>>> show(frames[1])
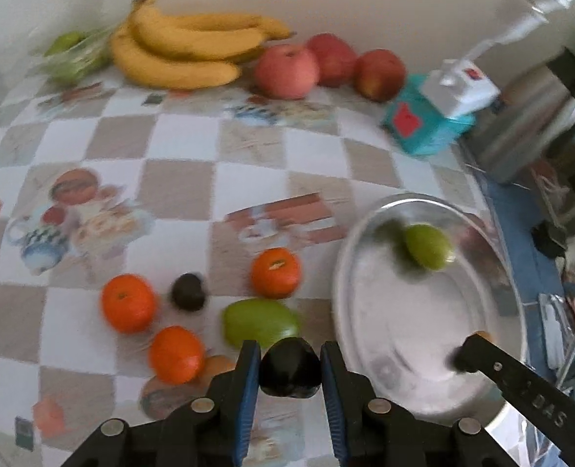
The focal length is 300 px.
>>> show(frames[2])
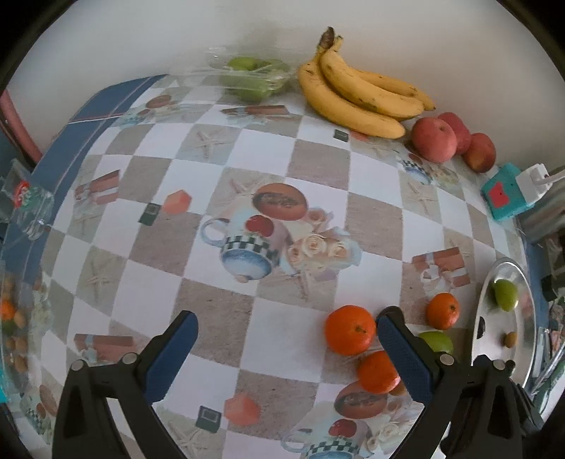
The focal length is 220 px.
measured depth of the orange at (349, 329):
14.4 cm
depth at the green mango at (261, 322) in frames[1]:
18.5 cm
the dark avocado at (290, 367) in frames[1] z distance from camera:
10.9 cm
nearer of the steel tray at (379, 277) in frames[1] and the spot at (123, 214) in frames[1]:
the spot at (123, 214) in frames[1]
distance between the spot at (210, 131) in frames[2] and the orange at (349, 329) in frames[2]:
26.5 cm
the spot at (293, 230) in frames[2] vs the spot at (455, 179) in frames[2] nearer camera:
the spot at (293, 230) in frames[2]
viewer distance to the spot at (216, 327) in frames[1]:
20.5 cm
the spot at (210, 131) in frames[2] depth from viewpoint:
23.3 cm
